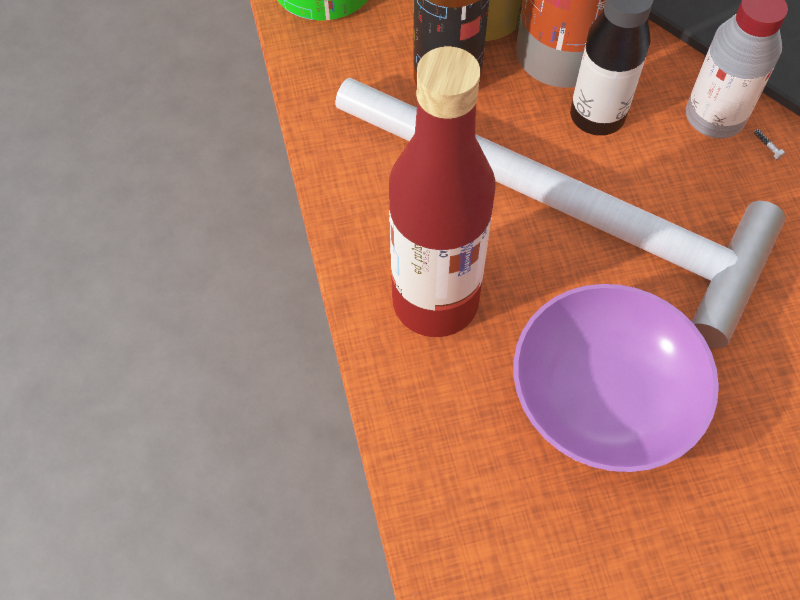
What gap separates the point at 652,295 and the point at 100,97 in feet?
4.301

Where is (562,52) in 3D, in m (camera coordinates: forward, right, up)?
(0.708, 0.121, 0.184)

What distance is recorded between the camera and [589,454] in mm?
587

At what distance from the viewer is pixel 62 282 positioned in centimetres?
150.1

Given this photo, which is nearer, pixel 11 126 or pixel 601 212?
pixel 601 212

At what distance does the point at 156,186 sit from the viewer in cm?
158.5

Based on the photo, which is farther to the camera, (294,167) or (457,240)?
(294,167)

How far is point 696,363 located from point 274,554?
0.841 metres

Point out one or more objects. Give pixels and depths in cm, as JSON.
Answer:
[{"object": "bottle", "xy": [737, 68], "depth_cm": 65.2}]

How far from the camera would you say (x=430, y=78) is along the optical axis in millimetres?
449

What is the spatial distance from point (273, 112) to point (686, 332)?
3.848 feet

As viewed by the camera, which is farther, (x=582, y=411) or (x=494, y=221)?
(x=494, y=221)

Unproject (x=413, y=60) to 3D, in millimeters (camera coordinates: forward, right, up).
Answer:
(731, 10, 184)

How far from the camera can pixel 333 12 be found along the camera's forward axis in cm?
76.1

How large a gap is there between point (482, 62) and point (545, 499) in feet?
1.099

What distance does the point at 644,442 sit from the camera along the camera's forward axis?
59.8 cm

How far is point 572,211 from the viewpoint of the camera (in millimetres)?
670

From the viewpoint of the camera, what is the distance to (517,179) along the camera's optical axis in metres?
0.677
